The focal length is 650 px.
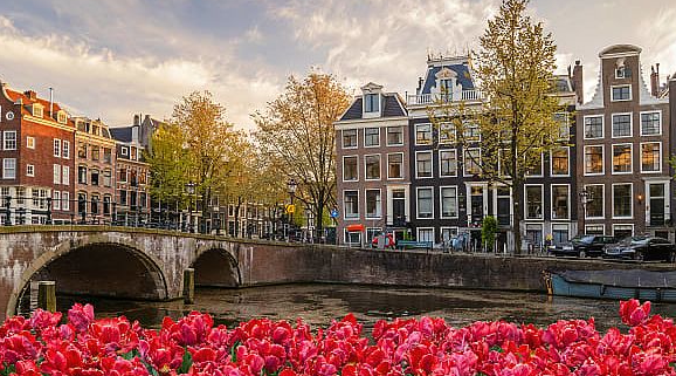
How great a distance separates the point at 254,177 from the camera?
44.1 metres

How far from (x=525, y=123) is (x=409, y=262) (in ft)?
29.8

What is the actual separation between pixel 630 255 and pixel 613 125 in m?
11.4

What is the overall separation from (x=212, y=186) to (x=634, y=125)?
27.1 meters

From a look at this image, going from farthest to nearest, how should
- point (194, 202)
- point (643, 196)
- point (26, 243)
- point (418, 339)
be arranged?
point (194, 202) > point (643, 196) > point (26, 243) > point (418, 339)

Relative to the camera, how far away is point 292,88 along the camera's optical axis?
142 feet

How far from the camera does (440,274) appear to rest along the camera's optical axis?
3231 cm

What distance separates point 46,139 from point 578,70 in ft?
129

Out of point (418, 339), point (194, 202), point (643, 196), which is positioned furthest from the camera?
point (194, 202)

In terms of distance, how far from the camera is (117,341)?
4.84 meters

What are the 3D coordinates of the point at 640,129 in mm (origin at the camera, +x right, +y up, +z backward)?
(17644, 3419, -37493)

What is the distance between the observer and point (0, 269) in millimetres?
19649

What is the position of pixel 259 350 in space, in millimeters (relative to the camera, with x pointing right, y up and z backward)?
(-506, -1047, -4201)

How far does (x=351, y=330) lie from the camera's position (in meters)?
5.08

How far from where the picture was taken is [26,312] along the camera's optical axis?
78.8 feet

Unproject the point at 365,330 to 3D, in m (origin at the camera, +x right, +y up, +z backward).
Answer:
(0.77, -3.96, -17.98)

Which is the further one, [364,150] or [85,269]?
[364,150]

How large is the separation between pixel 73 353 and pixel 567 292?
85.8ft

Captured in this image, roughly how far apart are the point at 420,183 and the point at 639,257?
51.1 feet

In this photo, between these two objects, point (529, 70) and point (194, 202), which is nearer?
point (529, 70)

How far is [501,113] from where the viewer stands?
3084 centimetres

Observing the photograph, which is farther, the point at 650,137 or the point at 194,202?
the point at 194,202

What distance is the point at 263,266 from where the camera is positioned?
35.2 metres
